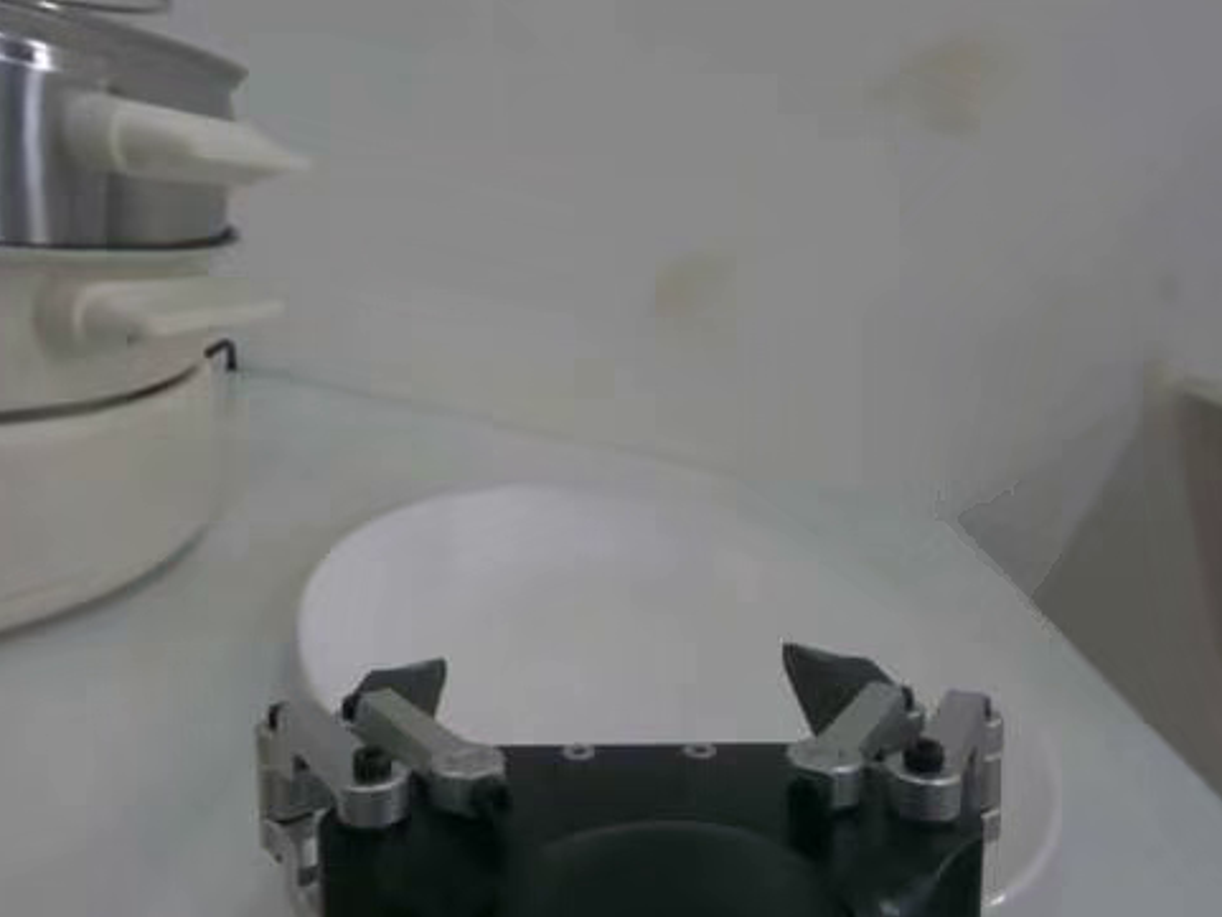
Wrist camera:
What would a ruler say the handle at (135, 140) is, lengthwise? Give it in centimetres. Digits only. 8.5
